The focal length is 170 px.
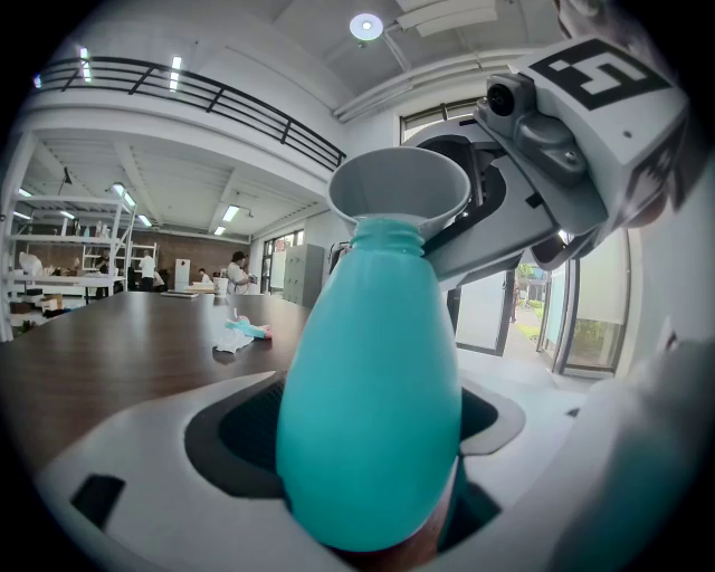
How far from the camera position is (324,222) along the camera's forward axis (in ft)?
11.458

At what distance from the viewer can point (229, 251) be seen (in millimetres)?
5175

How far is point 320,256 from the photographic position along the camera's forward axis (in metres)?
3.355

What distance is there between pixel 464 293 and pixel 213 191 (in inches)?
200.20

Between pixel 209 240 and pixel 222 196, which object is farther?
pixel 209 240

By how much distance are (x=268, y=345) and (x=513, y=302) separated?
8.666 feet

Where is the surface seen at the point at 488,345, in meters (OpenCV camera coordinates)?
(1.770, 0.800, 1.933)

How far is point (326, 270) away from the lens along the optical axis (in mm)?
3371

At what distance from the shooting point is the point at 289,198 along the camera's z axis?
129.67 inches

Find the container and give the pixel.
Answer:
(373, 334)

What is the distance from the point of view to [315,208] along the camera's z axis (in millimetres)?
3568

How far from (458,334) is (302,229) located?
4.361 meters

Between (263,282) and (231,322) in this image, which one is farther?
(263,282)

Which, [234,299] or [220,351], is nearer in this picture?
[220,351]

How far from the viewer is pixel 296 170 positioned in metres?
2.240

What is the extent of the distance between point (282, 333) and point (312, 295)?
3.044 metres

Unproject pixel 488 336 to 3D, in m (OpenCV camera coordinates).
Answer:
(1.764, 0.674, 1.946)

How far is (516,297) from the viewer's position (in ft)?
5.720
